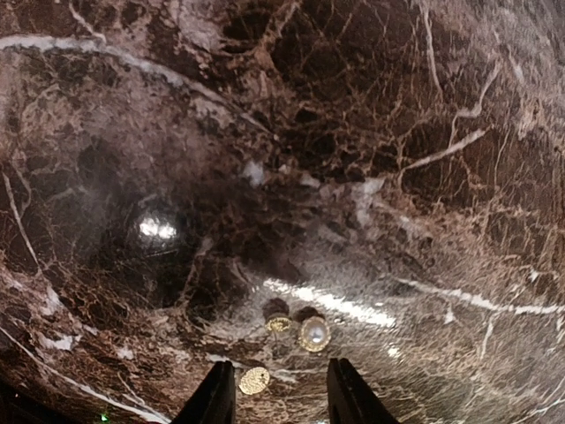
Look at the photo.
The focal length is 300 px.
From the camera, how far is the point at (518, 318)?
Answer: about 5.8 inches
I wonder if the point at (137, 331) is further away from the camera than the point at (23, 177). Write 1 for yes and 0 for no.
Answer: 1
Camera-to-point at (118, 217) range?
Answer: about 4.1 inches
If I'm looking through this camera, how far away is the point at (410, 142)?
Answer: about 4.2 inches
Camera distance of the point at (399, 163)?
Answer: about 4.3 inches
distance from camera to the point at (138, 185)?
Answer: about 4.0 inches
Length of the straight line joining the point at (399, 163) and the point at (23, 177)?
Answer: about 6.0 inches
